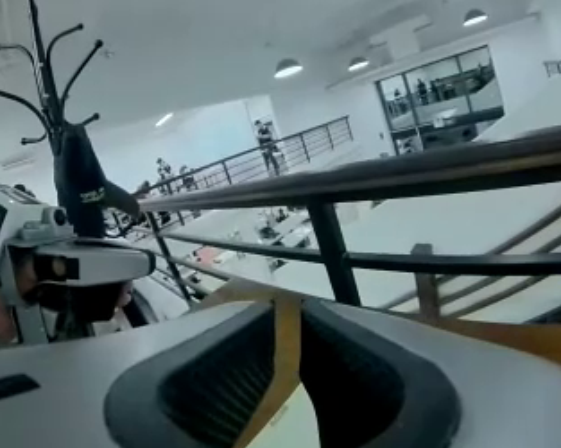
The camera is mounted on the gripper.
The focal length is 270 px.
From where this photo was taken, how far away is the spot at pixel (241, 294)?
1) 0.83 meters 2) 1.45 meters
1
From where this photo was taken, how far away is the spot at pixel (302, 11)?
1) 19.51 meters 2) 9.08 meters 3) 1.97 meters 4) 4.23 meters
4
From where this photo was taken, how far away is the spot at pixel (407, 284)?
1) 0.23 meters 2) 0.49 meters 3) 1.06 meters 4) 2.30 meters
4
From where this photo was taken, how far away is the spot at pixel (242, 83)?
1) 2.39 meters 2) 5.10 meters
2
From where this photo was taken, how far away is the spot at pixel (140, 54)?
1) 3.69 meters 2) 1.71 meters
1
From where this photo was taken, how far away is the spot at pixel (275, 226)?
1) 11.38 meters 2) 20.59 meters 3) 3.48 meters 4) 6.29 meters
4
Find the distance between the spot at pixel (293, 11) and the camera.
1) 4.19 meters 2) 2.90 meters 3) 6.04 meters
1
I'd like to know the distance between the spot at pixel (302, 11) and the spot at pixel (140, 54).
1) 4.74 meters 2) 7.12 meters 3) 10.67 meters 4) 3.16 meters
4
